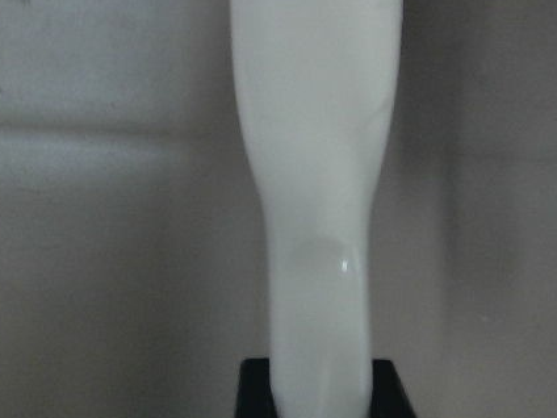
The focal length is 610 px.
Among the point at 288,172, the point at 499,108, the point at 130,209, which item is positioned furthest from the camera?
the point at 130,209

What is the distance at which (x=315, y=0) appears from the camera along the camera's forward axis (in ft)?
0.44

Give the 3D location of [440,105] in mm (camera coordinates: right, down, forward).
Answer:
(67, -43, 252)

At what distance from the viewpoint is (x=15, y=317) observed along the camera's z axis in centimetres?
29.4

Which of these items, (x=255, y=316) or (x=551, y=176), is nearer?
(x=551, y=176)

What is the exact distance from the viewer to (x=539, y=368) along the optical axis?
288 mm

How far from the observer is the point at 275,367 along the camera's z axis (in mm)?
138

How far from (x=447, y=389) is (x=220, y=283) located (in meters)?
0.12

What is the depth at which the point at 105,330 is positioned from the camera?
293 mm

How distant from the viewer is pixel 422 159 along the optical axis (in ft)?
0.85

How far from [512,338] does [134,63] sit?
20.9cm

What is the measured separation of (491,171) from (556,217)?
0.117ft

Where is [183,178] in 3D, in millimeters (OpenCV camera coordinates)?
(-42, -14, 268)

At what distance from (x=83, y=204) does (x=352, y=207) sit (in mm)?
171

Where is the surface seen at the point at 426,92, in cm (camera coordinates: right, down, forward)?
(6.1, -4.8, 25.0)

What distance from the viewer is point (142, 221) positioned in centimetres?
27.5

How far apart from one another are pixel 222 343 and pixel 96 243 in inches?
2.96

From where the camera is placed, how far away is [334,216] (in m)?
0.14

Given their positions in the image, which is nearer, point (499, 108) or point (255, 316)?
point (499, 108)

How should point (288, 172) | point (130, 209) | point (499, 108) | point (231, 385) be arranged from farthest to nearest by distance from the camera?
point (231, 385) → point (130, 209) → point (499, 108) → point (288, 172)

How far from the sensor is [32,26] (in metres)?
0.25

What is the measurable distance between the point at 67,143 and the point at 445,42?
6.54 inches
